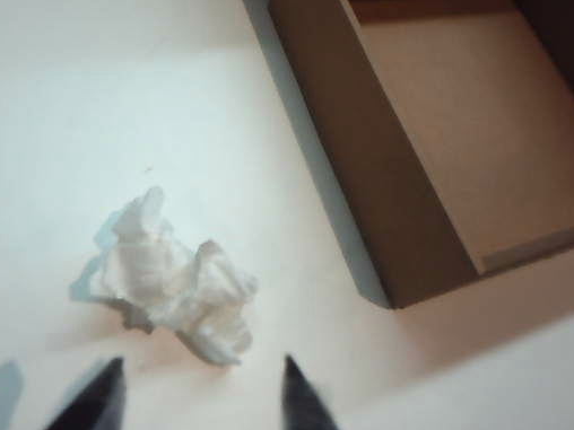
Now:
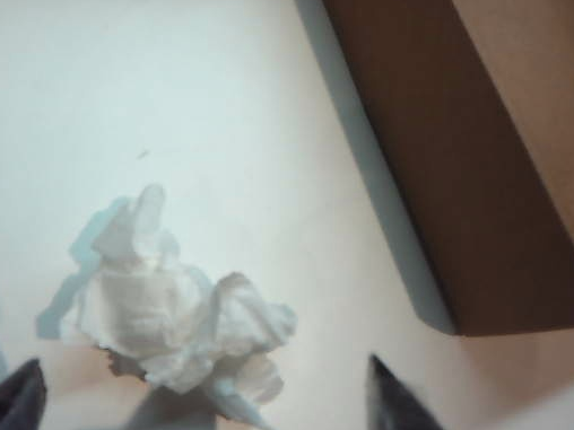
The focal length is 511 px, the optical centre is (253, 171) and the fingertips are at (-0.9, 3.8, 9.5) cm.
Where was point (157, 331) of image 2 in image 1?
[157, 283]
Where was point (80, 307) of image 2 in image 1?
[103, 268]
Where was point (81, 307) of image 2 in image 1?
[104, 268]
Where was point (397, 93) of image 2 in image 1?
[339, 123]
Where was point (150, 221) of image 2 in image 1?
[153, 210]
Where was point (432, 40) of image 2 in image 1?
[357, 84]
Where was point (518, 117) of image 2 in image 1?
[417, 142]
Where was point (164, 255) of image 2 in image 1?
[163, 231]
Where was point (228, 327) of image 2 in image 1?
[207, 281]
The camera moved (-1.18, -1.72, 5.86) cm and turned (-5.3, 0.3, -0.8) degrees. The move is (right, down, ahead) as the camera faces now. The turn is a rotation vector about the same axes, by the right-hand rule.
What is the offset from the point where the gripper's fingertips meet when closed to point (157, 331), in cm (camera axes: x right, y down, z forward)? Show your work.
Same point in image 1: (157, 283)
Lens distortion: small
Corrected for the turn = (157, 283) rotated by (5.3, -0.3, 0.8) degrees = (155, 233)
Parallax in y = 233 - 331 = -98 px
Pixels from centre = 233 - 171 = 62 px
Depth = (focal length * move down - pixels from centre * move ahead) / parallax = (511 * (-1.72) - 62 * 5.86) / (-98) = (-878.92 - 363.32) / (-98) = -1242.24 / (-98) = 12.7 cm
Right of the camera = (x - centre x) * depth / focal length = (157 - 253) * 12.7 / 511 = -2.4 cm
Down from the camera = (y - centre y) * depth / focal length = (331 - 171) * 12.7 / 511 = 4.0 cm
From the fingertips = (right, down, depth) - fingertips = (-2.4, 4.0, 12.7) - (-0.9, 3.8, 9.5) = (-1.5, 0.2, 3.2) cm
Between the fingers? no
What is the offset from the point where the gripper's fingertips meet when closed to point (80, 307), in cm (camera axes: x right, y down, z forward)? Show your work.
Same point in image 1: (103, 268)
Lens distortion: small
Corrected for the turn = (103, 268) rotated by (5.3, -0.3, 0.8) degrees = (101, 218)
Parallax in y = 218 - 307 = -89 px
Pixels from centre = 218 - 171 = 47 px
Depth = (focal length * move down - pixels from centre * move ahead) / parallax = (511 * (-1.72) - 47 * 5.86) / (-89) = (-878.92 - 275.42) / (-89) = -1154.34 / (-89) = 13.0 cm
Right of the camera = (x - centre x) * depth / focal length = (80 - 253) * 13.0 / 511 = -4.4 cm
Down from the camera = (y - centre y) * depth / focal length = (307 - 171) * 13.0 / 511 = 3.5 cm
From the fingertips = (right, down, depth) - fingertips = (-4.4, 3.5, 13.0) - (-0.9, 3.8, 9.5) = (-3.5, -0.3, 3.5) cm
Between the fingers? no
